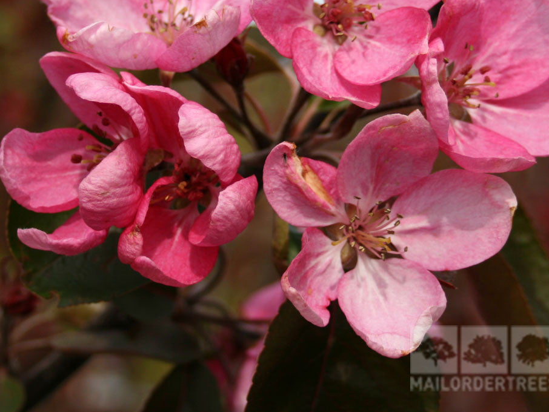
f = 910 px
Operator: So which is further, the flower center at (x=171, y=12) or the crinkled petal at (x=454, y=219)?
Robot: The flower center.
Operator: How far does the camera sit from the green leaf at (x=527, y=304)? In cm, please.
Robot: 17.6 centimeters.
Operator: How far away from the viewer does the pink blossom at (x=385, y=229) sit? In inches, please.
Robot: 6.3 inches.
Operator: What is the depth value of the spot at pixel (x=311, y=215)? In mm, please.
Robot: 154 millimeters.
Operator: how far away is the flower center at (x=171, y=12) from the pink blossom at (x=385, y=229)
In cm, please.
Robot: 6.0 centimeters.
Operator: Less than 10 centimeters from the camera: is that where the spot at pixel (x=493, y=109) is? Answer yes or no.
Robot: No.
